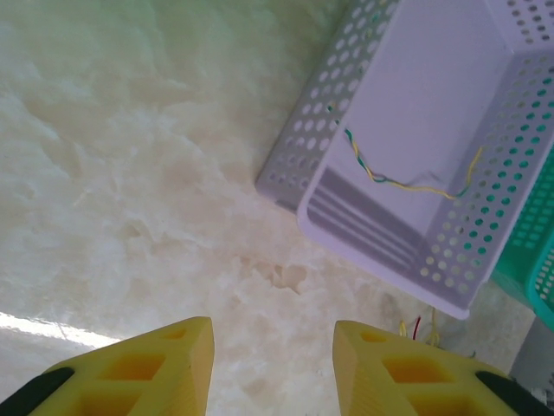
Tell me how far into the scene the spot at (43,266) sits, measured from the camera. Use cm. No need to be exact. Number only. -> 22
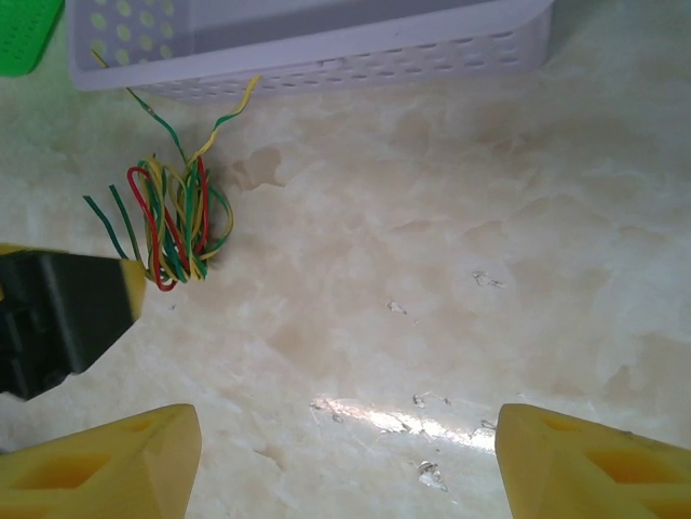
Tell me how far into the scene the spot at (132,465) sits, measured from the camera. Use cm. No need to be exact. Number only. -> 7
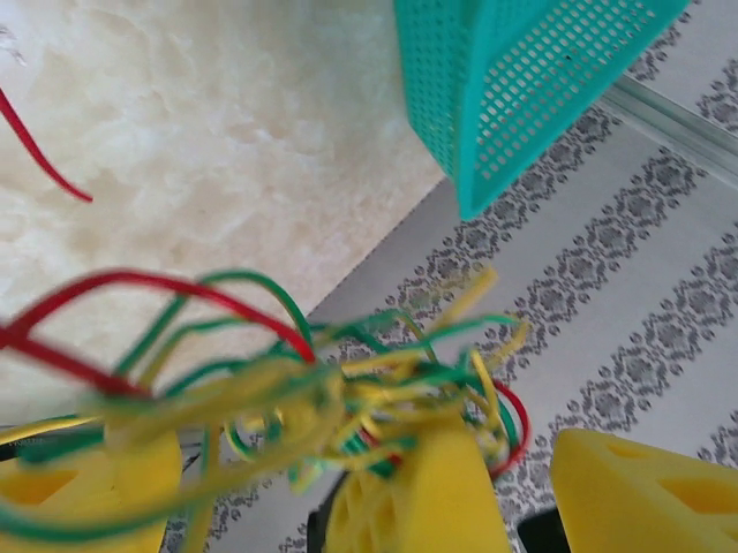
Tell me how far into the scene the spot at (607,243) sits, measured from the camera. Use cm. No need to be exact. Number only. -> 61
